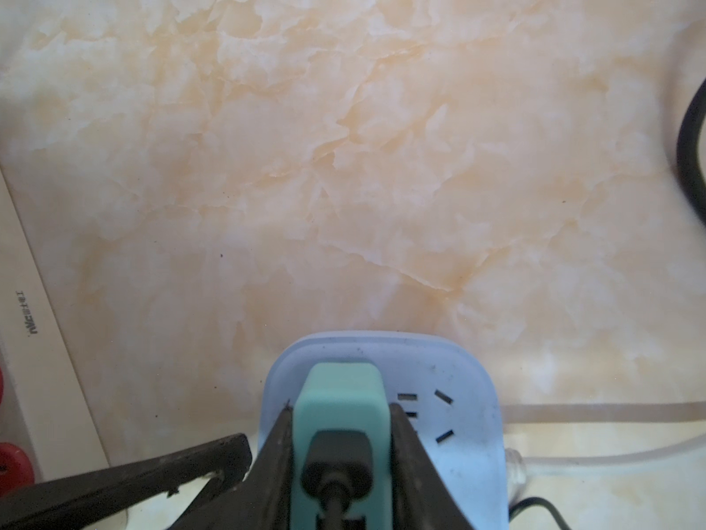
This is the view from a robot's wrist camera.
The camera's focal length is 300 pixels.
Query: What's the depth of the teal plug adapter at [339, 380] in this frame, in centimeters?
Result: 9.4 cm, roughly.
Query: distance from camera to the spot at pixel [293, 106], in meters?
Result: It's 0.175 m away.
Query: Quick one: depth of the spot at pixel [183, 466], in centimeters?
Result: I'd estimate 12.0 cm.
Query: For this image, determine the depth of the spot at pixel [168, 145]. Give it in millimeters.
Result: I'd estimate 178 mm.
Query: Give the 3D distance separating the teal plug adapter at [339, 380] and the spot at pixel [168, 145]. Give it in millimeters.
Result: Roughly 172 mm.
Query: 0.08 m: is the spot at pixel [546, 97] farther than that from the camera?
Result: Yes.
